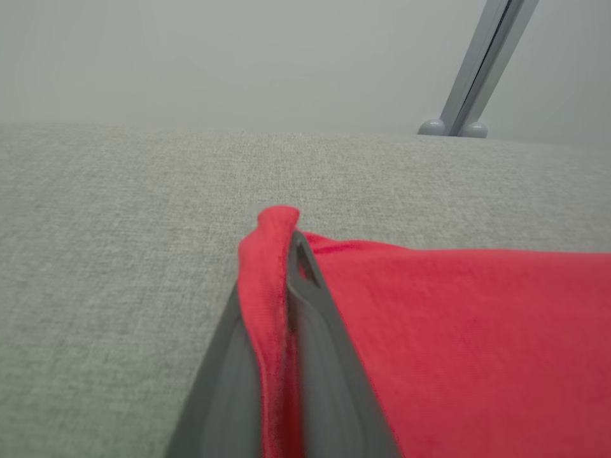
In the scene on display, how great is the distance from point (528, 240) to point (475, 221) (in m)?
0.022

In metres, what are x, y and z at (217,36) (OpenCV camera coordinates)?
(-0.120, -0.265, 0.409)

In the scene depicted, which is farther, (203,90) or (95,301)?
(203,90)

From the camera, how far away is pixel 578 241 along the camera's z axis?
141mm

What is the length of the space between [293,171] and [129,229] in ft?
0.280

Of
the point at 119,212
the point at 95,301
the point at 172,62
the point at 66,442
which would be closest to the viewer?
the point at 66,442

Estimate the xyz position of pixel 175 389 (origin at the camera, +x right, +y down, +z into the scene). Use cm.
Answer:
(-3.6, 4.5, 8.5)

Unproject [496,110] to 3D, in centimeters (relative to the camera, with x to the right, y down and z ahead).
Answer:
(29.7, -18.6, 48.9)

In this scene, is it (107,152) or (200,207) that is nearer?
(200,207)

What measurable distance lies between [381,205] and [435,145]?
0.275 feet

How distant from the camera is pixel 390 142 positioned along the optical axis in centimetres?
20.3

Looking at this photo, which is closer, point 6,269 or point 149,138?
point 6,269

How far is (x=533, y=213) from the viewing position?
154mm

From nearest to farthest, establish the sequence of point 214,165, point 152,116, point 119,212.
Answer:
point 119,212
point 214,165
point 152,116

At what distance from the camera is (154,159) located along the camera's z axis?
16.7 cm

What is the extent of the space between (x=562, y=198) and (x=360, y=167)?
10.6 cm

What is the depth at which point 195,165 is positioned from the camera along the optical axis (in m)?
0.166

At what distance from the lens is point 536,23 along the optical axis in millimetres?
400

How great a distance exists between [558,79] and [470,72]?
134 millimetres

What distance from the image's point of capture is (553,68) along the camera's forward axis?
0.440m

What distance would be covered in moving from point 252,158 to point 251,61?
1.082 ft

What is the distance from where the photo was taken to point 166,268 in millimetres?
114

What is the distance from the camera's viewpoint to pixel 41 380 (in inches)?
3.24
